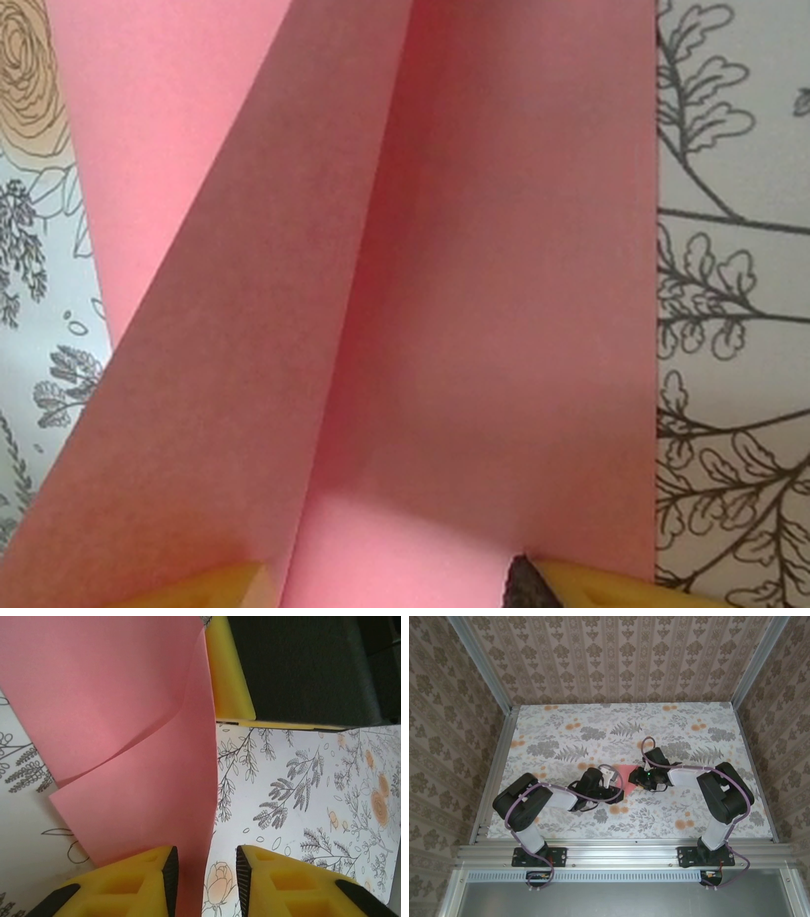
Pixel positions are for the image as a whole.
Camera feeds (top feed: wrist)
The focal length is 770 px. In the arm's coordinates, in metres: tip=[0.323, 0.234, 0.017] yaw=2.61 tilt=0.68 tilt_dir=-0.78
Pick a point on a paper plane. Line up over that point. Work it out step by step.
Paper plane: pixel (426, 265)
Where the gripper would land: (436, 564)
Error right in the picture ~ -0.001 m
Error up in the picture ~ 0.040 m
Picture right, in the arm's axes = (cos(yaw), sin(yaw)) = (cos(2.61), sin(2.61)) = (-0.862, 0.507)
Picture up, in the arm's axes = (-sin(yaw), cos(yaw)) = (-0.507, -0.862)
Move = error right * picture right + error up * picture up = -0.001 * (-0.862, 0.507) + 0.040 * (-0.507, -0.862) = (-0.019, -0.035) m
New position = tip + move = (0.323, 0.234) + (-0.019, -0.035) = (0.304, 0.199) m
Distance to move = sqrt((-0.019)**2 + (-0.035)**2) = 0.040 m
Lined up before the move (within 0.02 m)? 0.040 >= 0.02, so no
